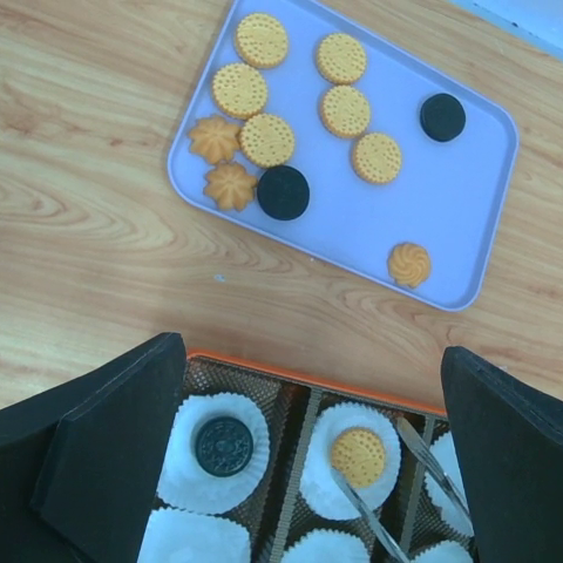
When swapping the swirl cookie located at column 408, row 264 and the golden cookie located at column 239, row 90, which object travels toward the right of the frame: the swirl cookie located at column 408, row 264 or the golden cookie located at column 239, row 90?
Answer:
The golden cookie
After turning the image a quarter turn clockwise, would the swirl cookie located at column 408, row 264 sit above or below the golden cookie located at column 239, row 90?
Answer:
Below
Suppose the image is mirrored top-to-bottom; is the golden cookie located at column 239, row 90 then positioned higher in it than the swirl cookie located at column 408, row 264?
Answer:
No
